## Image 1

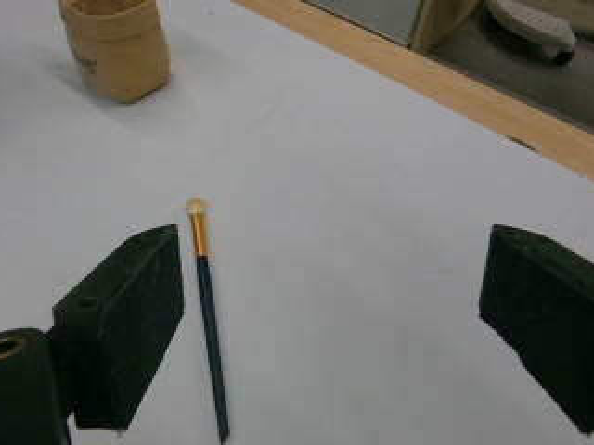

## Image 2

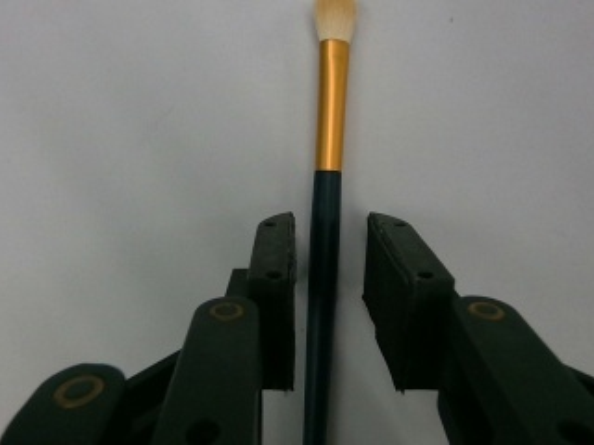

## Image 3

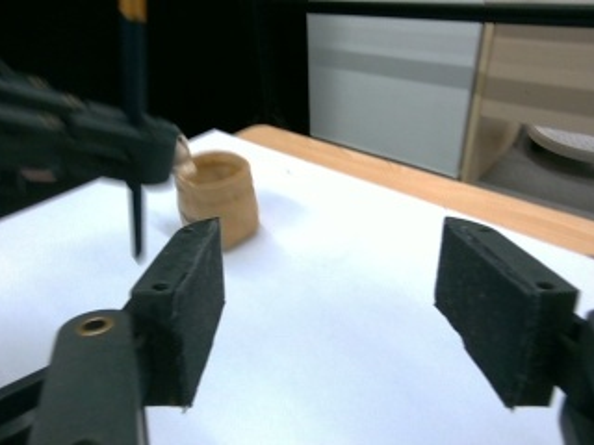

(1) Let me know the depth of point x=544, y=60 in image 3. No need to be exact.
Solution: 1186 mm
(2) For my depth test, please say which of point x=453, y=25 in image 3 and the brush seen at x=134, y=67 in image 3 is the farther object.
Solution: point x=453, y=25 in image 3
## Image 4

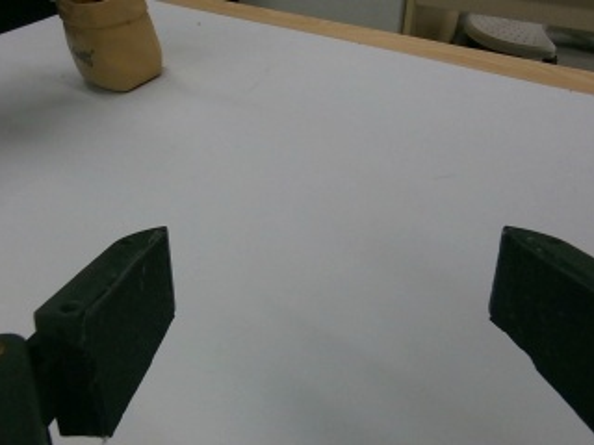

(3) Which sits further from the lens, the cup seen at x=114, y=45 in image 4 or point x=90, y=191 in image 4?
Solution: the cup seen at x=114, y=45 in image 4
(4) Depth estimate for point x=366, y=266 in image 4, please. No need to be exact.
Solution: 213 mm
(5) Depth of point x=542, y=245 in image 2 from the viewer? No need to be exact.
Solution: 110 mm
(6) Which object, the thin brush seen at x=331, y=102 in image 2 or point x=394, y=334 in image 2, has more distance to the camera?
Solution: the thin brush seen at x=331, y=102 in image 2
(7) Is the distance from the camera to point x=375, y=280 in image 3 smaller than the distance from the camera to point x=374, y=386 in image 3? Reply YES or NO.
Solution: NO
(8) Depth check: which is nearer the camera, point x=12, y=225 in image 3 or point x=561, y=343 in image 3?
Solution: point x=561, y=343 in image 3
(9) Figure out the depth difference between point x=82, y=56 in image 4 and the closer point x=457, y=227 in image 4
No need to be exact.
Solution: 119 mm
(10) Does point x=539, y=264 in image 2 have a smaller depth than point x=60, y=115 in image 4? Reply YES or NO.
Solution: YES
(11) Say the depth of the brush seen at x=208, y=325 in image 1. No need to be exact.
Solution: 230 mm
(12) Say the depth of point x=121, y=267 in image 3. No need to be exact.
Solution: 392 mm
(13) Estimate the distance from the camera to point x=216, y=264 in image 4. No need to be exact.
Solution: 219 mm
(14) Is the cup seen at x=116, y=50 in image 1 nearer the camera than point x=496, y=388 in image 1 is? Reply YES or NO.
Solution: NO
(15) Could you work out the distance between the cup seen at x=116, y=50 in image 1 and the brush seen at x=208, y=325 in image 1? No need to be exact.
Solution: 225 mm
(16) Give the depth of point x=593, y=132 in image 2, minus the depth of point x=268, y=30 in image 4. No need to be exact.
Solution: -351 mm
